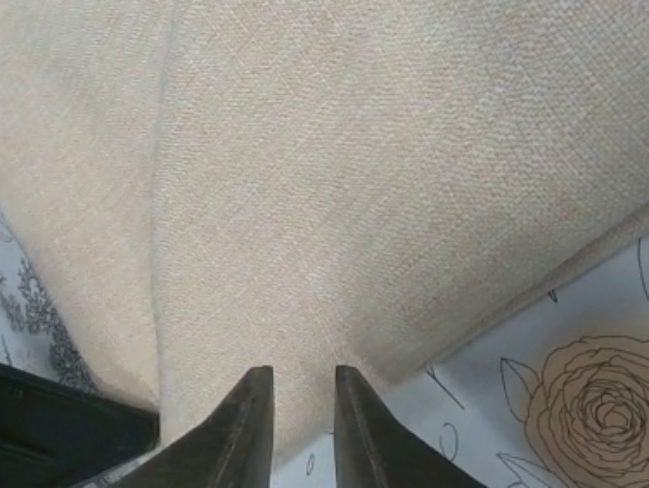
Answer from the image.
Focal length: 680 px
Question: How much more distant than pixel 535,276 is pixel 111,184? Roughly is fine.
Answer: 9 cm.

Question: Need depth of pixel 417,327 from the camera. Roughly is fine.
Answer: 16 cm.

Question: Give me the direct distance from pixel 331,372 to pixel 51,468. Roughly is fine.
Answer: 11 cm.

Question: Is pixel 51,468 more than 40 cm from where the picture was taken? (Y/N)
Answer: N.

